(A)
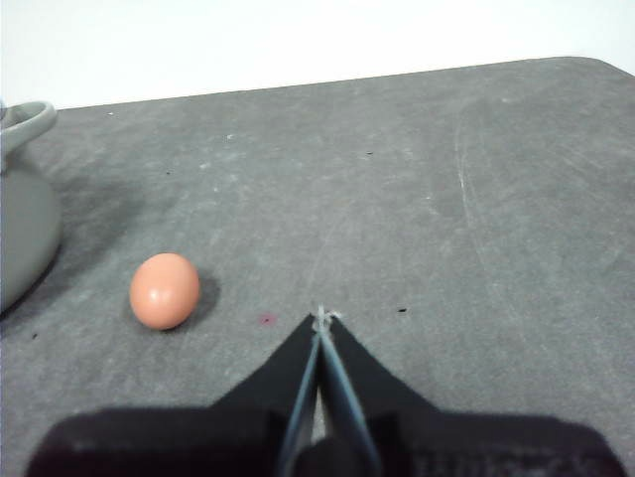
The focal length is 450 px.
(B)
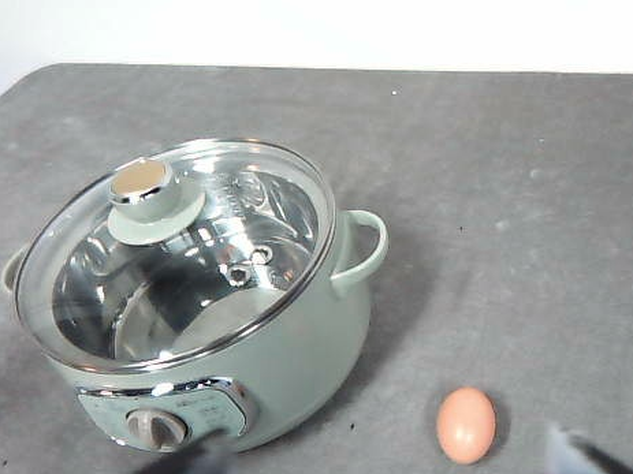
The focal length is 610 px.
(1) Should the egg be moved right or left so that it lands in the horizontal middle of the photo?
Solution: left
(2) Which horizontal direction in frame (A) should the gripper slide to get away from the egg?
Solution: right
